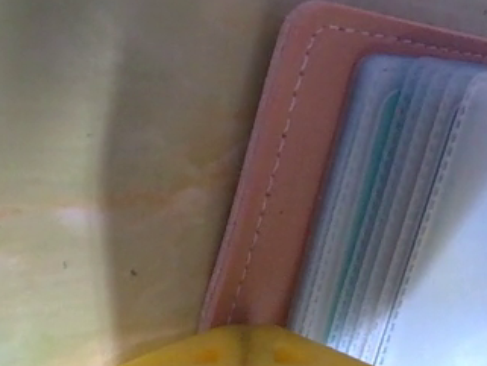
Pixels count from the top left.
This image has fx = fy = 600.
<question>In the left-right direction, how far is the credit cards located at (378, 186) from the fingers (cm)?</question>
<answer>right by 1.9 centimetres</answer>
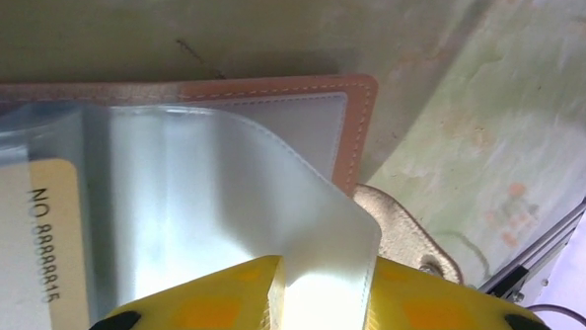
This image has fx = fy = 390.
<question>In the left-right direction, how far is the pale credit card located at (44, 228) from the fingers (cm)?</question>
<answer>left by 4.7 centimetres</answer>
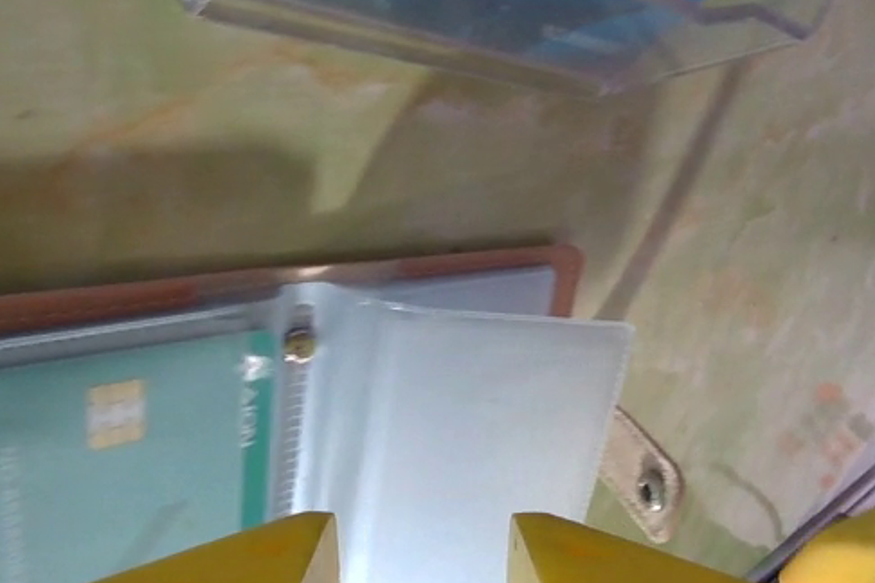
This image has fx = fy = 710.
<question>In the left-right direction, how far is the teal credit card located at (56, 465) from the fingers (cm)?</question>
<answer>left by 5.5 centimetres</answer>
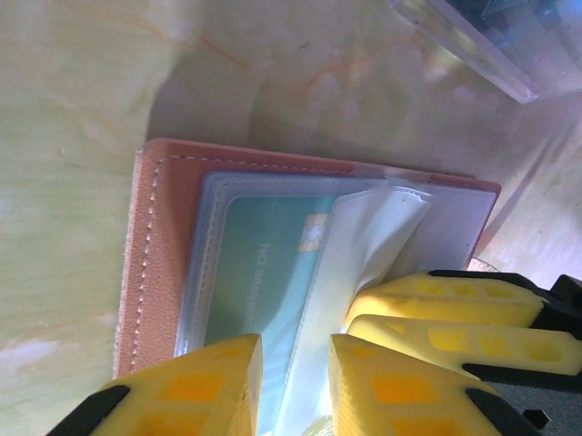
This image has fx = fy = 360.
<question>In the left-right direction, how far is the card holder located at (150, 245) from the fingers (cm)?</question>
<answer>left by 3.1 centimetres</answer>
